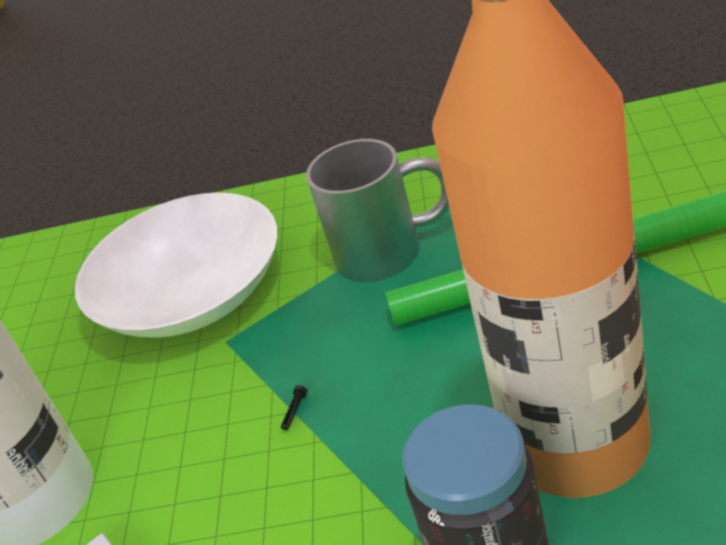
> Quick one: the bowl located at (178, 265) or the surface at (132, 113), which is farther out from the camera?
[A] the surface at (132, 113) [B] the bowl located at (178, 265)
A
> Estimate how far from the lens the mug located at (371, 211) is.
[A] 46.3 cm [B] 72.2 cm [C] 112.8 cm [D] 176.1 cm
B
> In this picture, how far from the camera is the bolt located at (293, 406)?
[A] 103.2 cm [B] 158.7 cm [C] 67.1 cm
C
